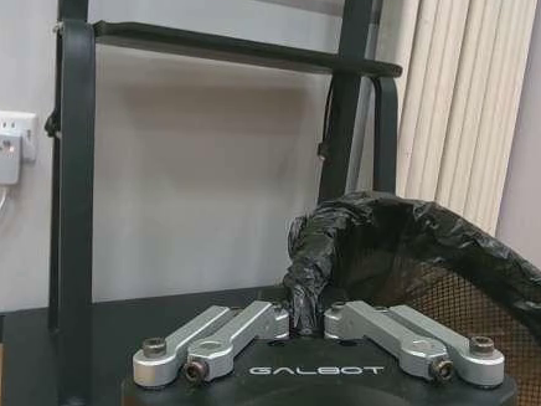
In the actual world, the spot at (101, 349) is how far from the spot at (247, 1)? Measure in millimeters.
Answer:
~691 mm
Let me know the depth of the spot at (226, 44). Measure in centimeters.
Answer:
Close to 65.1 cm.
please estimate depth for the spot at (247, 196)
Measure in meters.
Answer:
1.065 m, roughly.
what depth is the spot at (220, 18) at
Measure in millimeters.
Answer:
Roughly 939 mm.
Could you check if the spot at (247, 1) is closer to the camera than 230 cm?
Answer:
Yes
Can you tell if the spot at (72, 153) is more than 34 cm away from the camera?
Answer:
Yes
